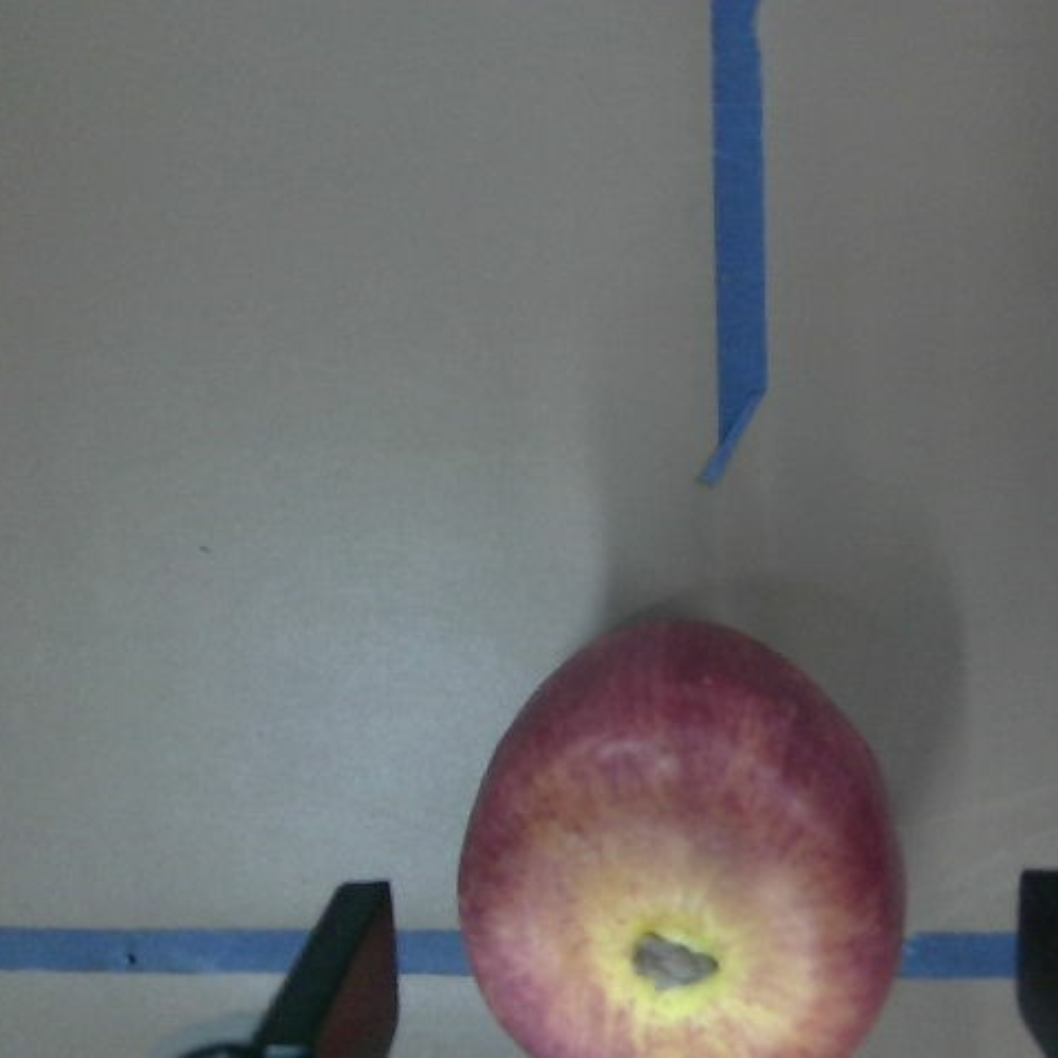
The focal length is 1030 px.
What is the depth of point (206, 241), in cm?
21.1
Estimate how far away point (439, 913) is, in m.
0.219
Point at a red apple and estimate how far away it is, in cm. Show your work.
Location: (679, 876)
Endpoints: (466, 839), (893, 839)
Apparent size = 893 - 466 = 427 px
Actual size ≈ 7.0 cm
Depth = focal length * actual size / apparent size = 1030 * 7.0 / 427 = 16.9 cm
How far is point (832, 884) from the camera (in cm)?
15.5
